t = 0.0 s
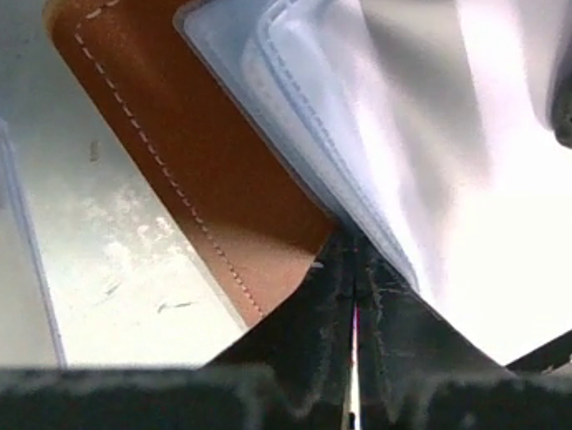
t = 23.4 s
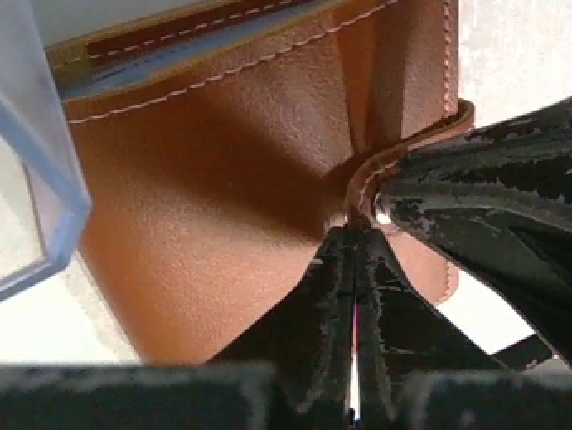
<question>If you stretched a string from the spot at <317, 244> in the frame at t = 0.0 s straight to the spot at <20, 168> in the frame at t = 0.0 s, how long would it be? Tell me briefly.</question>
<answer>59 millimetres</answer>
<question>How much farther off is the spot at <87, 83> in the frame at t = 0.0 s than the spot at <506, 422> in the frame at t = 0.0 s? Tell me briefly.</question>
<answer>Looks like 72 millimetres.</answer>
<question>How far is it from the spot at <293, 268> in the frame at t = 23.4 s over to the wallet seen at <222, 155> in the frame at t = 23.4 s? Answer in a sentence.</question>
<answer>I'd say 38 millimetres.</answer>
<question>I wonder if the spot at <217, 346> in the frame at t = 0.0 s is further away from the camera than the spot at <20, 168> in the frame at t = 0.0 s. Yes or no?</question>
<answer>Yes</answer>
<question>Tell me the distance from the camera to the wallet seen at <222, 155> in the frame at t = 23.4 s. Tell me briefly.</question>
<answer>Close to 127 millimetres.</answer>
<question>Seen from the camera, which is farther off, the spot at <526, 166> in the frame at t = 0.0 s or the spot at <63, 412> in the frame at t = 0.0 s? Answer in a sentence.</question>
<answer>The spot at <526, 166> in the frame at t = 0.0 s is farther.</answer>
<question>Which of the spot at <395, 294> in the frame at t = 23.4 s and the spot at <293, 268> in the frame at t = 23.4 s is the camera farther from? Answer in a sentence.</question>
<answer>I'd go with the spot at <293, 268> in the frame at t = 23.4 s.</answer>
